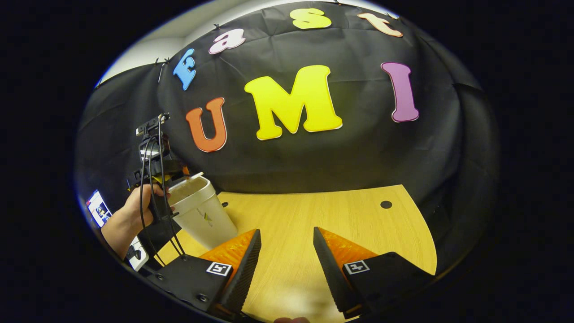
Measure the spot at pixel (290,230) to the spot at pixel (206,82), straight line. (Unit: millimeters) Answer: 900 mm
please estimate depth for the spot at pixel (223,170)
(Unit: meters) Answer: 0.767 m
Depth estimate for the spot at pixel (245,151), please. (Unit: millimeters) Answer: 679 mm
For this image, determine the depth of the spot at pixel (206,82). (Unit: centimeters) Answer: 55.3 cm
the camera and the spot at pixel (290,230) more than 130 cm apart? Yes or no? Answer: no
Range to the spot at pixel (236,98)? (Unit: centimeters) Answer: 57.0 cm
